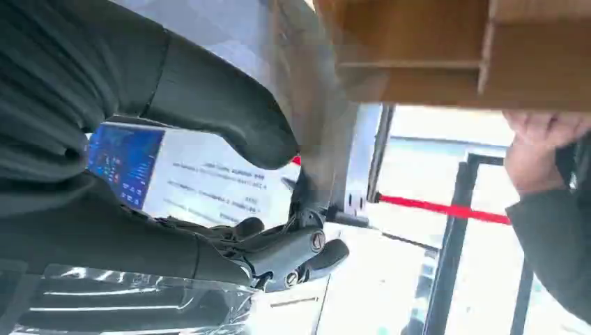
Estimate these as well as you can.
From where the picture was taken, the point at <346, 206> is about one hundred twenty-eight centimetres away.
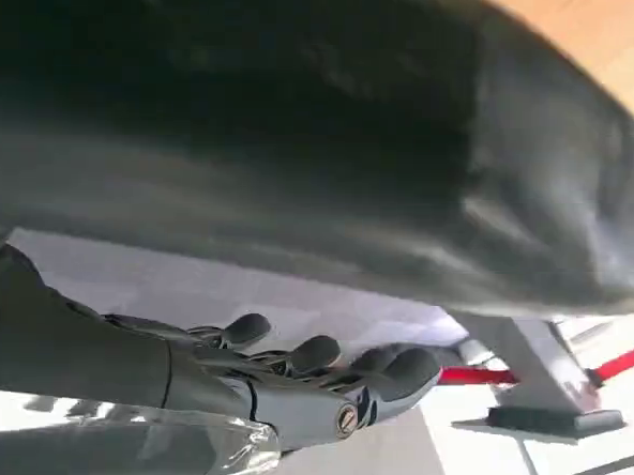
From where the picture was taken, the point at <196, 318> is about two hundred thirteen centimetres away.
